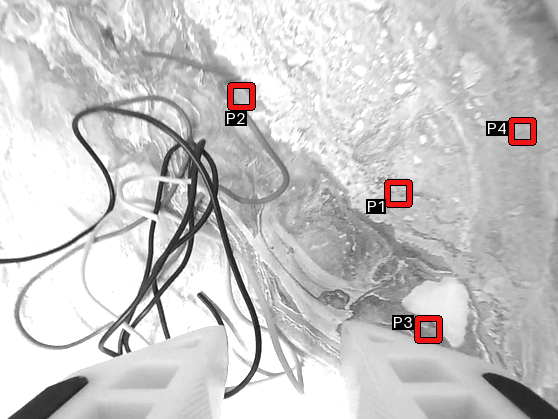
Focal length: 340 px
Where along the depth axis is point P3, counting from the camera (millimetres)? 109 millimeters
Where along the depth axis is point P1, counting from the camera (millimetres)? 112 millimeters
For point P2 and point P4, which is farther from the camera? point P2
